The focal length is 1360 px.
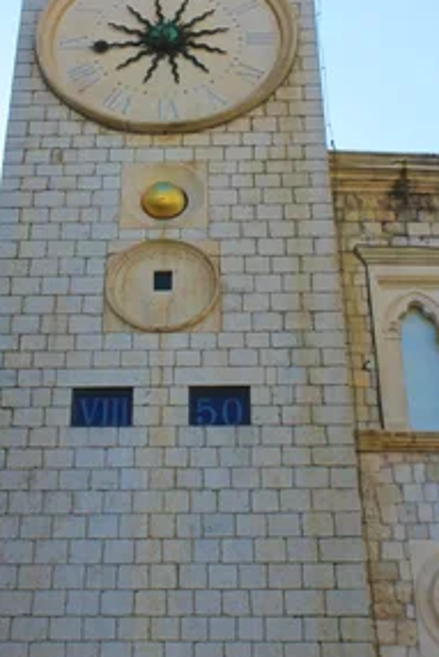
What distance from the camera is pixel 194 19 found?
42.5 ft

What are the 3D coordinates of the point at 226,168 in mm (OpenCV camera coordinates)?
(63, -1406, 11910)

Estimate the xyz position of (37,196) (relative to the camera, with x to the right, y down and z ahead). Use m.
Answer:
(-1.58, -1.15, 11.75)

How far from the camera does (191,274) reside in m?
11.3

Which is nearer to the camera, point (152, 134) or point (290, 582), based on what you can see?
point (290, 582)

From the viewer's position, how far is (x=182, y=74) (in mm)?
12566

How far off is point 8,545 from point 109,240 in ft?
9.35

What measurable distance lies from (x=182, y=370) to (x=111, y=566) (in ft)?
5.55

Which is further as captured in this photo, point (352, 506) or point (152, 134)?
point (152, 134)

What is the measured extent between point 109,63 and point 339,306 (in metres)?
3.48

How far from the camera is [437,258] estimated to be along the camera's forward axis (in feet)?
39.4

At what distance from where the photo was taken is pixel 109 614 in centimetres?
964

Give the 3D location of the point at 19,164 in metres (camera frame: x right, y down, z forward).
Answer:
(-1.78, -1.46, 11.97)

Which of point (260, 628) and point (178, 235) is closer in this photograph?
point (260, 628)

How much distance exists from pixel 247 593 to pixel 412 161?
4567 mm

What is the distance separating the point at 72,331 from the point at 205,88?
2912 millimetres

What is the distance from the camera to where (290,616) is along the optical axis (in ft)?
31.5

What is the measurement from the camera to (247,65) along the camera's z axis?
41.4 feet

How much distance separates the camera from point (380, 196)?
1238 cm

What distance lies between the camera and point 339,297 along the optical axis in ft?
36.3

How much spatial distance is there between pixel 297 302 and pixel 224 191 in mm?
1328
